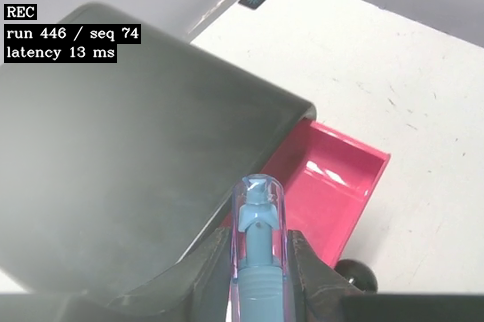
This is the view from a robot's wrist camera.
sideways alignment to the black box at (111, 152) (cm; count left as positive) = 8.9
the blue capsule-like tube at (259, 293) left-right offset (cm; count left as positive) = -0.1
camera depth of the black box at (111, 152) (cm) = 20.2
